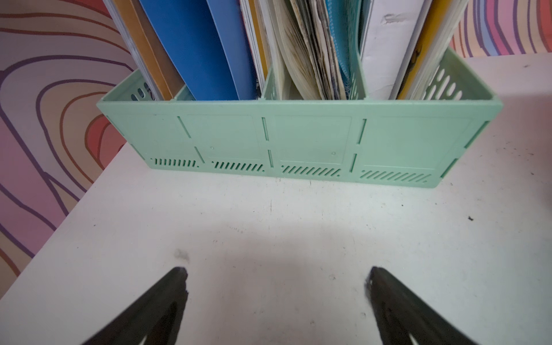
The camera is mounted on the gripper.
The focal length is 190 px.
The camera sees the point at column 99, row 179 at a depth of 10.0in.
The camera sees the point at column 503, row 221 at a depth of 6.5in.
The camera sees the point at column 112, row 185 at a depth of 9.6in.
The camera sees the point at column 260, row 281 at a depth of 6.2in.
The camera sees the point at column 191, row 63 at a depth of 6.0in.
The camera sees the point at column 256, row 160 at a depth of 7.8in.
